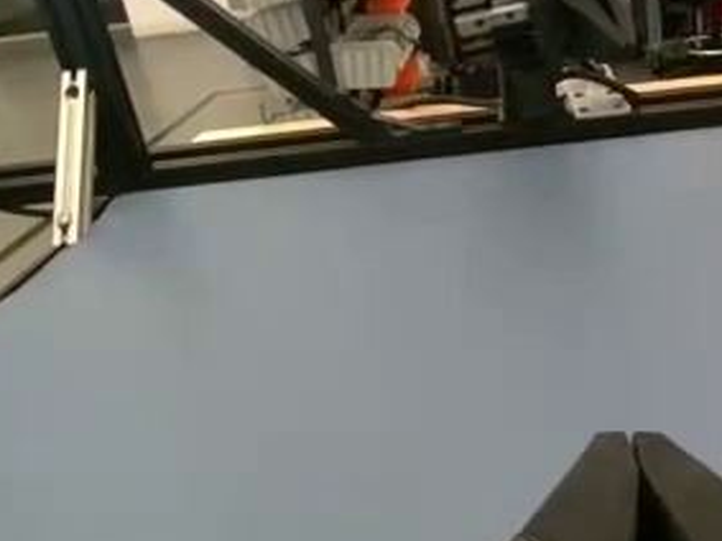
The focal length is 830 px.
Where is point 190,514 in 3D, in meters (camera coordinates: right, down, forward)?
(-0.066, 0.098, 0.347)

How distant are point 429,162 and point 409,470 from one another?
1.362 ft

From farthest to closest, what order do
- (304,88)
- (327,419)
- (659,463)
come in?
(304,88), (327,419), (659,463)

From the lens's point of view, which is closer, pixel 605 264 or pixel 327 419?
pixel 327 419

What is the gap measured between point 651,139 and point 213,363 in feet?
1.37

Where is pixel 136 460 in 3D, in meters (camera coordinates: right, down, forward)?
(-0.097, 0.085, 0.392)

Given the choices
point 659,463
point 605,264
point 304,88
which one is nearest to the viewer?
point 659,463

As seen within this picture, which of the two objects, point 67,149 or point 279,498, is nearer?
point 279,498

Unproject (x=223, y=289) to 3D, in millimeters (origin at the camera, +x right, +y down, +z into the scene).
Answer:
(-82, 13, 545)

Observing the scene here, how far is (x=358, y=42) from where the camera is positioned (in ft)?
9.50

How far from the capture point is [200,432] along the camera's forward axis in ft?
1.31

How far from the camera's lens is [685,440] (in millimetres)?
317

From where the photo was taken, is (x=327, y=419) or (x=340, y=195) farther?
(x=340, y=195)

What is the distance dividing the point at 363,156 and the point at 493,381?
380mm

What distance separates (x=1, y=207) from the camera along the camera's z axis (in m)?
0.82

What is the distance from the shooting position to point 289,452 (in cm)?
37.0

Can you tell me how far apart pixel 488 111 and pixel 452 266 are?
281 mm

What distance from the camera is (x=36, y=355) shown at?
20.14 inches

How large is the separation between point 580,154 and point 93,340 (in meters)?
0.39

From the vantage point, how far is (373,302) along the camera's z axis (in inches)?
19.27

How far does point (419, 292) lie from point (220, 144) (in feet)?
1.21

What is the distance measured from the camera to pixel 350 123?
2.388 feet

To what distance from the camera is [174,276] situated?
22.93 inches
